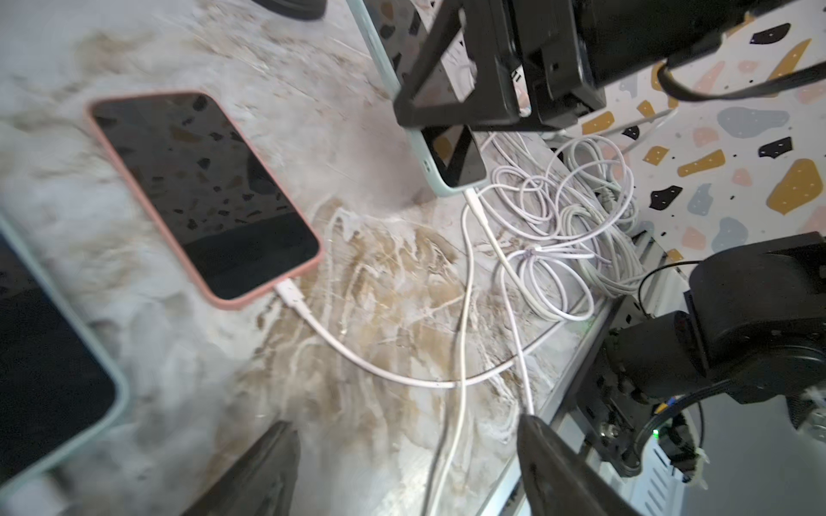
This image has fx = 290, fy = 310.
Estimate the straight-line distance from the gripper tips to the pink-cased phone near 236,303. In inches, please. That's about 5 in.
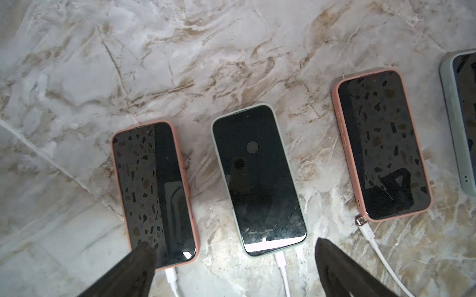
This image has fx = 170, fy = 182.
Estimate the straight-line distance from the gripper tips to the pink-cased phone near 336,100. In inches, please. That's about 7 in.
